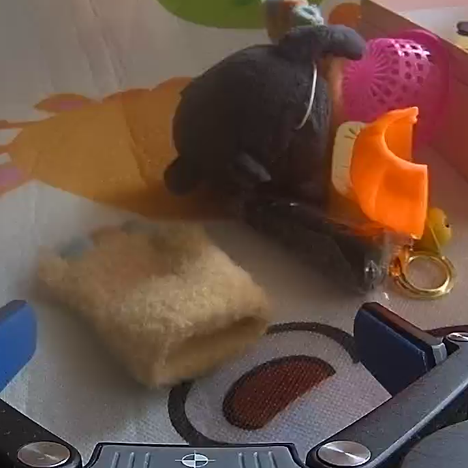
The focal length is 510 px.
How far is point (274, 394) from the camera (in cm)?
16.7
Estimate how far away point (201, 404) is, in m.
0.167
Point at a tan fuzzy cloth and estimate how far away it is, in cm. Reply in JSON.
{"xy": [166, 300], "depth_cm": 17.5}
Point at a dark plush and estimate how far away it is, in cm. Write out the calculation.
Pixel: (238, 140)
Endpoints: (181, 98), (331, 121)
Size in pixels = sqrt((331 - 181)^2 + (121 - 98)^2) = 152 px
Physical size ≈ 7.0 cm
Distance from the camera = focal length * physical size / size in pixels = 510 * 7.0 / 152 = 23.5 cm
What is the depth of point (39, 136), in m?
0.345
